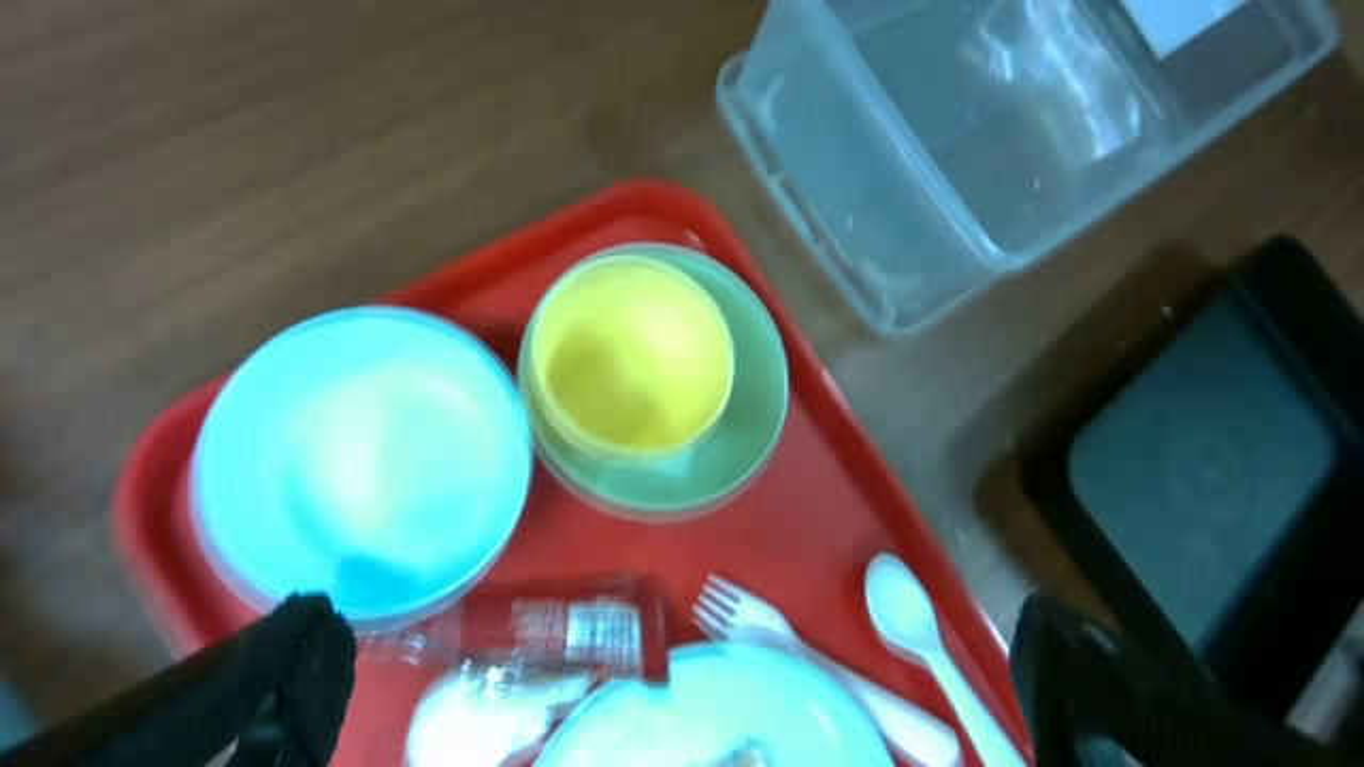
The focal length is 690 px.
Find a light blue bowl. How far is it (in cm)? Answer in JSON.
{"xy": [363, 461], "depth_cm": 28.1}
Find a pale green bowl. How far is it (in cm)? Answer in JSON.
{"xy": [736, 461], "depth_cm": 30.3}
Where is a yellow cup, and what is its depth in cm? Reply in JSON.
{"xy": [629, 356], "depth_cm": 31.7}
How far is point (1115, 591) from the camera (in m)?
0.373
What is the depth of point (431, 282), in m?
0.315
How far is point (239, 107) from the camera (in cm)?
32.6
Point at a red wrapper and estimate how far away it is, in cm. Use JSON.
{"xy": [565, 627], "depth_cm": 28.2}
